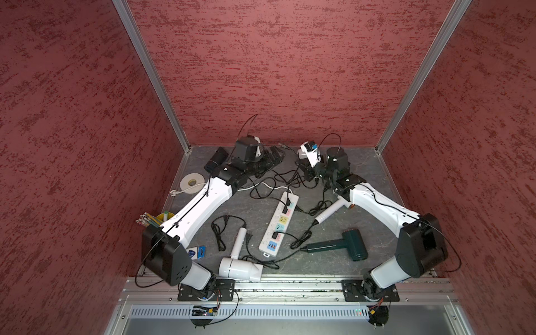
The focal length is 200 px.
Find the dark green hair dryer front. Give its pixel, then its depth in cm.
(352, 238), 83.5 cm
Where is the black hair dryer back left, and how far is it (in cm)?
(213, 165), 107.4 cm
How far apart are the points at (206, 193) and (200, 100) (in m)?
0.685
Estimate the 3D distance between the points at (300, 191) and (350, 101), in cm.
51.9
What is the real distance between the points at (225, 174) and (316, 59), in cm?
64.7
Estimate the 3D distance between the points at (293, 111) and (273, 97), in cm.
13.4
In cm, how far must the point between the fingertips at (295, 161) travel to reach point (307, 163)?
9.0
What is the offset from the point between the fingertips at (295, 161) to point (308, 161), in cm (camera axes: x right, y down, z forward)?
3.5, 0.1, -9.3
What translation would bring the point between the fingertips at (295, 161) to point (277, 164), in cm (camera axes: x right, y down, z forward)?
-7.7, 1.1, -14.6
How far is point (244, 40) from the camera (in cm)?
80.2
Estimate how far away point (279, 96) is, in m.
0.998
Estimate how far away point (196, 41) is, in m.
0.812
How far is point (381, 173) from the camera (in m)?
1.125
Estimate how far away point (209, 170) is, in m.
1.074
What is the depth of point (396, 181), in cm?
111.9
